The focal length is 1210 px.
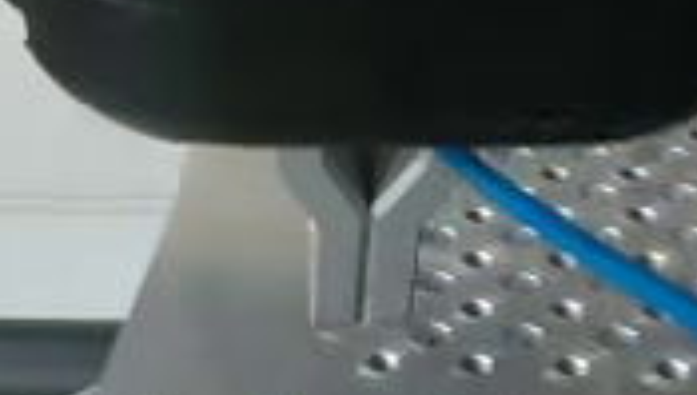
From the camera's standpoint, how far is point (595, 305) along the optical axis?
0.276 metres

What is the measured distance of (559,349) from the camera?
0.264 m

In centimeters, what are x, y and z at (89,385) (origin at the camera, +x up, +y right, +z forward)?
(-5.0, -6.9, 31.6)

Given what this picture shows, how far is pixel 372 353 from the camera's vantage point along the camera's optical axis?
0.267 metres

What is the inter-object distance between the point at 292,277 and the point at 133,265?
48.63 inches

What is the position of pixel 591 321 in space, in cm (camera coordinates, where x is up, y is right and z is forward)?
(-2.7, 5.4, 27.2)

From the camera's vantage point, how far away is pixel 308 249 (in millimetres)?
305

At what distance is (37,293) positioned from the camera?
1.461 meters

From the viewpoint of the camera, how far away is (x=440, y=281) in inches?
11.42

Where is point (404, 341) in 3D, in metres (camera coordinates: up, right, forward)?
(-0.032, 0.012, 0.270)

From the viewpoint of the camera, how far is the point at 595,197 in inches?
12.58

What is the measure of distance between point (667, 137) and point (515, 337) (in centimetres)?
9.7

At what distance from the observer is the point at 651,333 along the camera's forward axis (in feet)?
0.876

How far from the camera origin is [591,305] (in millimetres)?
276

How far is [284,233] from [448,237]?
0.042 meters
